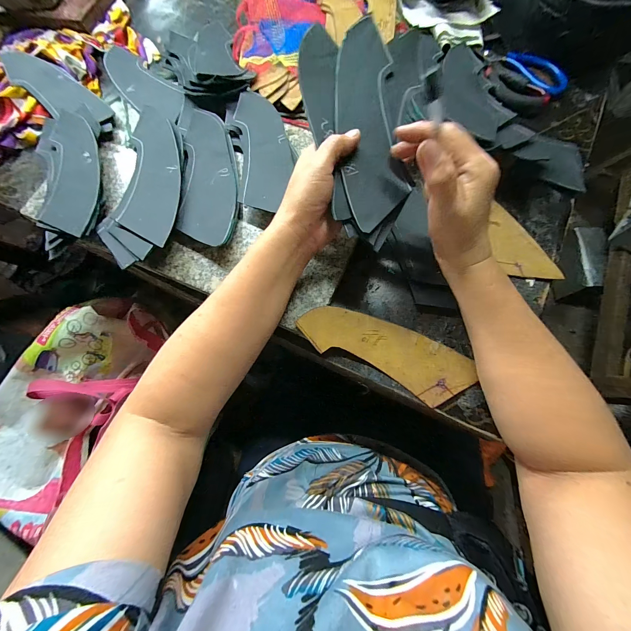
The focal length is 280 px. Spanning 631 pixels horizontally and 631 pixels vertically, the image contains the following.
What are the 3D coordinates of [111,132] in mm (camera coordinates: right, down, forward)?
(-278, -249, 378)

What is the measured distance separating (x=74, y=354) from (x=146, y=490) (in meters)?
0.412

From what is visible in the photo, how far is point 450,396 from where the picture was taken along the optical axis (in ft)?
0.934

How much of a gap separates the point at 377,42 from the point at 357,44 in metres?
0.020

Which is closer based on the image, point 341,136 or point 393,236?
point 341,136

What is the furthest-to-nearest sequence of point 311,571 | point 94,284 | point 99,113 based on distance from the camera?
point 94,284
point 99,113
point 311,571

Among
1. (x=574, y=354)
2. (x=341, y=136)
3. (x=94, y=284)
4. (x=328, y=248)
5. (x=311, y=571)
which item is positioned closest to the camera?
(x=311, y=571)

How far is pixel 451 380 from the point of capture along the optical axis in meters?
0.288

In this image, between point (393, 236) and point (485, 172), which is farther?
point (393, 236)

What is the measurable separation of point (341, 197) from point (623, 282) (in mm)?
1105

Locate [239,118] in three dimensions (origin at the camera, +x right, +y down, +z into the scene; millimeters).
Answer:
(-96, -249, 348)

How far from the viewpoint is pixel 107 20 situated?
0.460m

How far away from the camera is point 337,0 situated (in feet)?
1.336

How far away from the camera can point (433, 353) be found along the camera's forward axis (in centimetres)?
29.6

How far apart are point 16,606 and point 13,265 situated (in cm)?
153.7

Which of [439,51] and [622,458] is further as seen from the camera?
[439,51]

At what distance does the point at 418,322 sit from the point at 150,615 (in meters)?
0.306

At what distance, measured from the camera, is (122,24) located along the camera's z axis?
0.459 m

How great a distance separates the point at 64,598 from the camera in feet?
0.450

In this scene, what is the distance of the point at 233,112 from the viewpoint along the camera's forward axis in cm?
35.3

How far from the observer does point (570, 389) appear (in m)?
0.226

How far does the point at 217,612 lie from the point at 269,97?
0.512 m

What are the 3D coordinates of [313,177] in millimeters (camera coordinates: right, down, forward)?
(-2, -119, 238)
